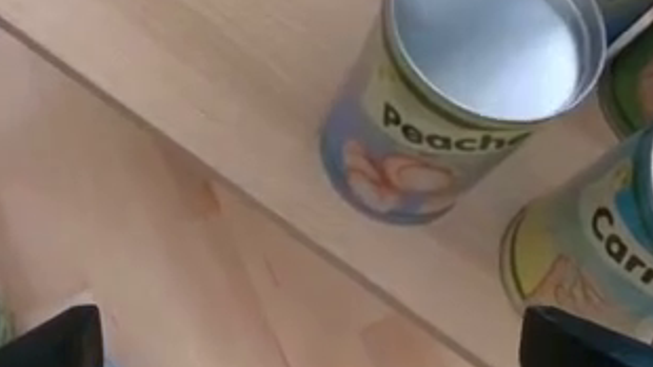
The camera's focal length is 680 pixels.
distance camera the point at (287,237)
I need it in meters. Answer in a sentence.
The depth is 0.433 m.
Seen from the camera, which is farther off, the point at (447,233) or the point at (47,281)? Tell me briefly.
Farther: the point at (47,281)
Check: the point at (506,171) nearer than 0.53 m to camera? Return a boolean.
True
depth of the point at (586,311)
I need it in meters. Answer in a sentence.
The camera is 0.251 m from the point at (586,311).
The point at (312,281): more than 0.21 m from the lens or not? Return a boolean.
True
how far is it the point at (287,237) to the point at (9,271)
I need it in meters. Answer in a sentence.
My estimate is 0.170 m.
